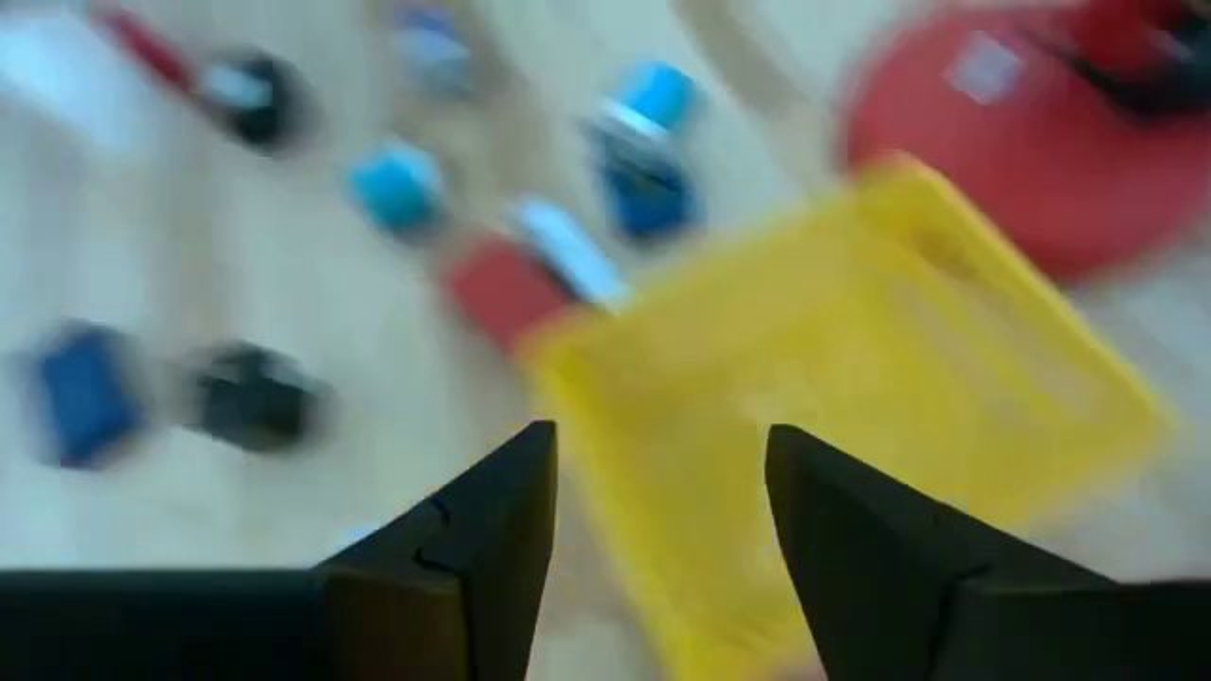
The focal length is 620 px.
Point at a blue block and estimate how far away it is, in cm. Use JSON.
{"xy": [95, 417], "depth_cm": 25.8}
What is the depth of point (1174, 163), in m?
0.235
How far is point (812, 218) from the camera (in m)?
0.208
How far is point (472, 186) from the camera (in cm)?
31.0
